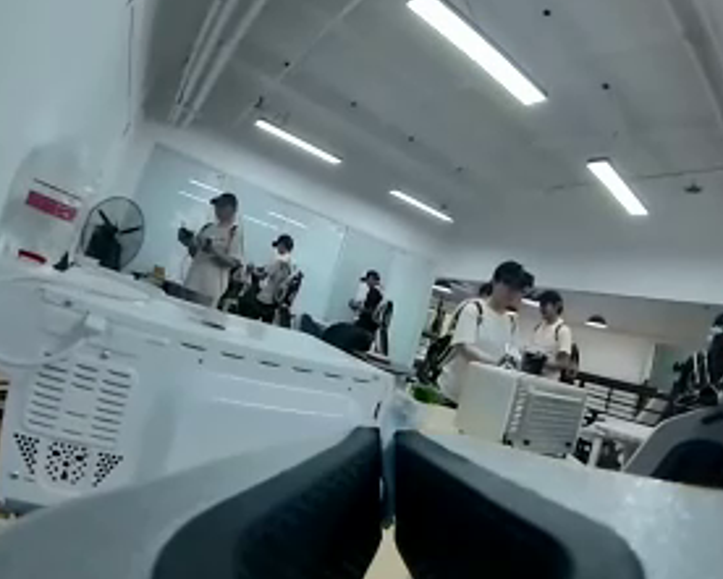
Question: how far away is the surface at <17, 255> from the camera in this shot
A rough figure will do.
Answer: That's 50 inches.

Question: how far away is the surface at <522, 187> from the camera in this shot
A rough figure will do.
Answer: That's 229 inches.

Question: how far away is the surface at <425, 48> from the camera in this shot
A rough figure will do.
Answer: That's 139 inches.

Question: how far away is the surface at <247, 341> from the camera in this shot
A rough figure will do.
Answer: That's 19 inches.

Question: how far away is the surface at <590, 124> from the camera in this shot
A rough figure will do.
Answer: That's 148 inches.

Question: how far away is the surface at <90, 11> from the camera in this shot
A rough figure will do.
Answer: That's 44 inches.

